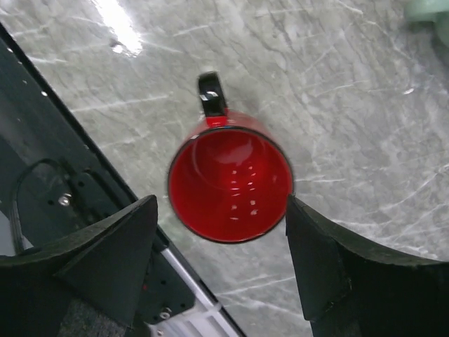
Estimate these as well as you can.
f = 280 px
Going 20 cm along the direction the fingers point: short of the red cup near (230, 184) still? no
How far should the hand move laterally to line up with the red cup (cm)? 0.5 cm right
